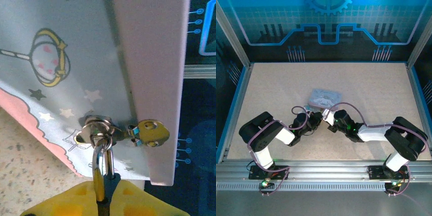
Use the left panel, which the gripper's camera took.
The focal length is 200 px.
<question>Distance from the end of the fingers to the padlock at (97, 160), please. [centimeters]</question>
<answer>Roughly 2.1 cm.</answer>
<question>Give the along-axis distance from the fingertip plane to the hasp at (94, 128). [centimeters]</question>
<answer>Roughly 0.9 cm.</answer>
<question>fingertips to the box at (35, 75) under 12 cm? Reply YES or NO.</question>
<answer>YES.</answer>
